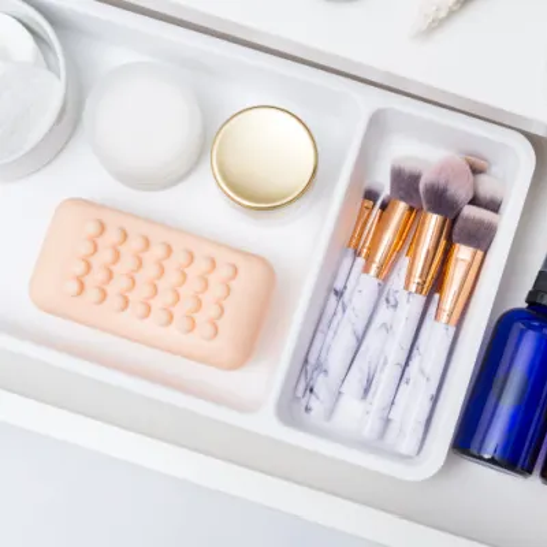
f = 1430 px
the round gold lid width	6.1 centimeters
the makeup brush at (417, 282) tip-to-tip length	16.5 centimeters
